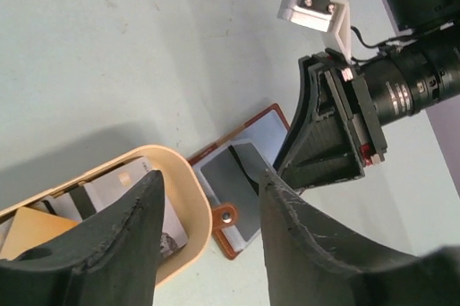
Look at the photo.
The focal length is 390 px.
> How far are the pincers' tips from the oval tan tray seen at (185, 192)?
193 millimeters
